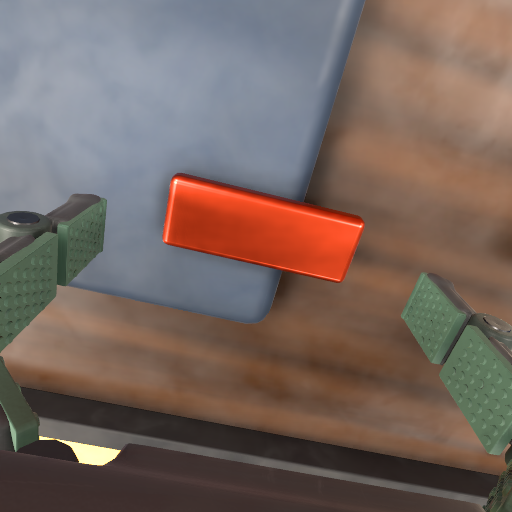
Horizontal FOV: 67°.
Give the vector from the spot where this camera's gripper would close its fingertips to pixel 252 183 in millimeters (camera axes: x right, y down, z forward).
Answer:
(-5, -39, 26)

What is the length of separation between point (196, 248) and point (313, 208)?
0.06m

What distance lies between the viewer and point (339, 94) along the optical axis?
20.4cm

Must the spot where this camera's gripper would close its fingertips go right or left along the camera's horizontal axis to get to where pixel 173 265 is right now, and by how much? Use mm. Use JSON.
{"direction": "left", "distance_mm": 50}

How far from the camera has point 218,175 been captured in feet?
0.64

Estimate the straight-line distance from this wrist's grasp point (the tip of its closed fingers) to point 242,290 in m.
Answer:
0.06

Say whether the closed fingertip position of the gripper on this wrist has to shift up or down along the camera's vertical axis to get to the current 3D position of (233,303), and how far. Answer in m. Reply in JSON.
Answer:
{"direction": "down", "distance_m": 0.026}

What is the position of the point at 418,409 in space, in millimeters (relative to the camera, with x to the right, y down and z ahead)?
(126, 119, 298)

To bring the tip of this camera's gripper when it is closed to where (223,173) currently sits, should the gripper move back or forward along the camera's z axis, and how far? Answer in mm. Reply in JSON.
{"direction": "forward", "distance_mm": 24}

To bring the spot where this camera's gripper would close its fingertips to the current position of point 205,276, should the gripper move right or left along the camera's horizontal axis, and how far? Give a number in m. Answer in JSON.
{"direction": "left", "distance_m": 0.032}

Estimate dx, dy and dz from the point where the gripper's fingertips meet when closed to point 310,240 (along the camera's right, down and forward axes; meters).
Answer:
(0.024, -0.010, 0.026)

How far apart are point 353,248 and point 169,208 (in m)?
0.10

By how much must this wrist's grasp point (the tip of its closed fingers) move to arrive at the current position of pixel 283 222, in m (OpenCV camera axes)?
(0.010, -0.019, 0.022)

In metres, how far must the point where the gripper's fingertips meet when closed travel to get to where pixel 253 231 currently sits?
0.03

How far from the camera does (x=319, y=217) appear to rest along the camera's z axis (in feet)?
0.63

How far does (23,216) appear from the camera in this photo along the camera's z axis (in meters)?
0.12

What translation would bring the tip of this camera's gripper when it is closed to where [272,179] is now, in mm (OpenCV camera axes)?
(5, -41, 25)

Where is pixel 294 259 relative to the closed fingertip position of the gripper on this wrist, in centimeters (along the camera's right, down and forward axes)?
(1.7, 0.0, 3.0)

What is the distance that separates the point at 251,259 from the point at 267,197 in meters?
0.03

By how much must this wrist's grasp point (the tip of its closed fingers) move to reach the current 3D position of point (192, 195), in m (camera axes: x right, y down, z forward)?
(-0.034, -0.031, 0.017)
